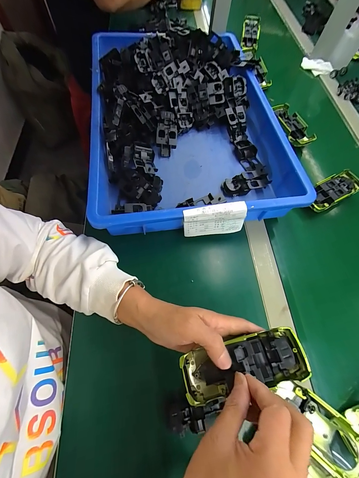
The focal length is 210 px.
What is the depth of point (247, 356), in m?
0.221
